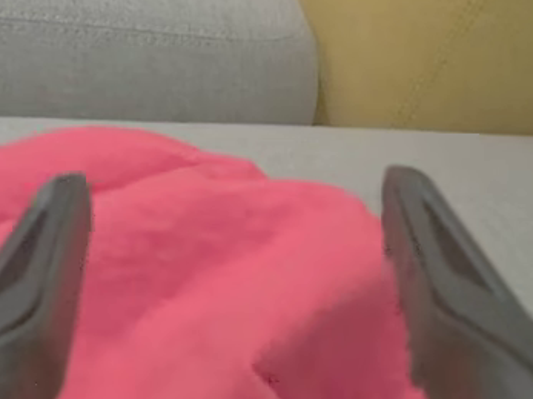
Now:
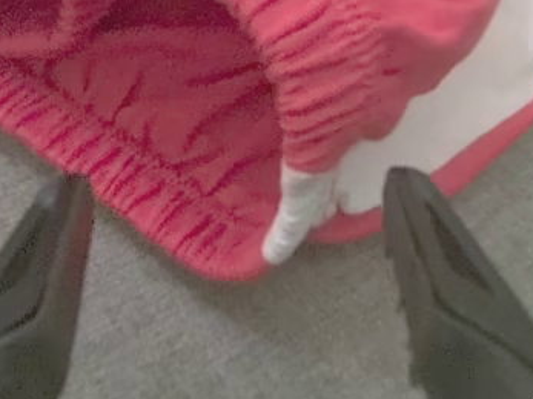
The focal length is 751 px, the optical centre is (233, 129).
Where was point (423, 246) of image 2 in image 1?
on the gripper
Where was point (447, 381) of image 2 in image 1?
on the gripper
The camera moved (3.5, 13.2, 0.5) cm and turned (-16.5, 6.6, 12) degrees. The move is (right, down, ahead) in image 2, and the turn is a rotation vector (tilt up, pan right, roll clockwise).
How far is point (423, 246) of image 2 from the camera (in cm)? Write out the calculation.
In image 1: it moves with the camera, so can't triangulate
Estimated depth ≈ 8.9 cm
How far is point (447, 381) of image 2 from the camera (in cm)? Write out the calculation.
In image 1: it moves with the camera, so can't triangulate
Estimated depth ≈ 8.2 cm
